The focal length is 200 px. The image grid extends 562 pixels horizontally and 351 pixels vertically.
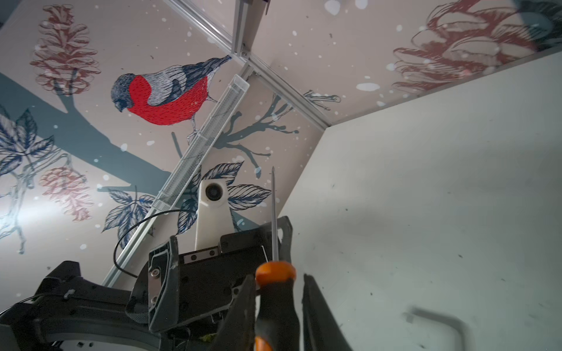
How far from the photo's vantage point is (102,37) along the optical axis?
1.983 ft

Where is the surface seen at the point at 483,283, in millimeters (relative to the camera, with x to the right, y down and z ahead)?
(198, 101, 192)

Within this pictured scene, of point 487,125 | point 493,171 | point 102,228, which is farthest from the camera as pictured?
point 102,228

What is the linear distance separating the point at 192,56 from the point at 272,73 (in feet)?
0.912

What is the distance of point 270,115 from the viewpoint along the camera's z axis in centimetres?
75.5

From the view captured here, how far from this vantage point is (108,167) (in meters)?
0.625

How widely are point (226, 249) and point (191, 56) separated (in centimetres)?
68.4

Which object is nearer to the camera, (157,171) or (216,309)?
(216,309)

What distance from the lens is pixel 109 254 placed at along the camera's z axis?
0.635m

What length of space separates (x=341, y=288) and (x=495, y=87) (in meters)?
0.363

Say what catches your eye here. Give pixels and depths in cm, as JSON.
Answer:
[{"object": "screwdriver", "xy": [275, 273], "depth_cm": 9.1}]

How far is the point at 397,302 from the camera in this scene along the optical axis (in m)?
0.247

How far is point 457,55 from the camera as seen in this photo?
34.4 cm

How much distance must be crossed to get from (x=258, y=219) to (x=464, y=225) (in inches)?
24.43

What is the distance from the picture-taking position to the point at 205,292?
0.633 feet

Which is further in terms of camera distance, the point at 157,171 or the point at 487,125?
the point at 157,171

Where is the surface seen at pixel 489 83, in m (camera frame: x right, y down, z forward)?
(0.310, -0.124, 0.292)

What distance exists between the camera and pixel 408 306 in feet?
0.771
